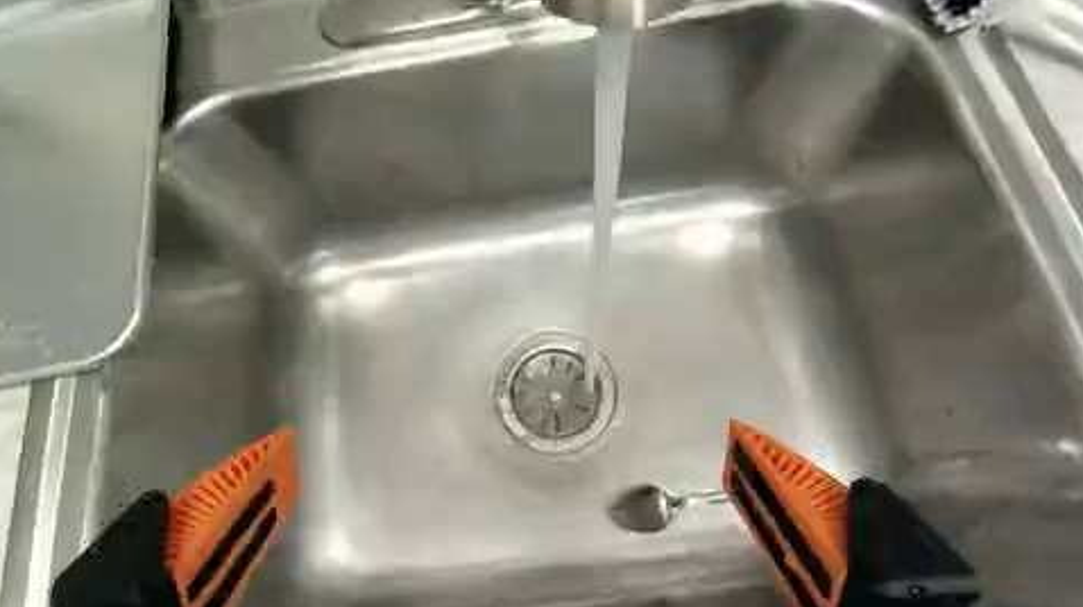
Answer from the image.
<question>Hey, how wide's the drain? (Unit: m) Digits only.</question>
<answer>0.11</answer>
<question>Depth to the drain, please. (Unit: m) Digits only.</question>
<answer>0.51</answer>
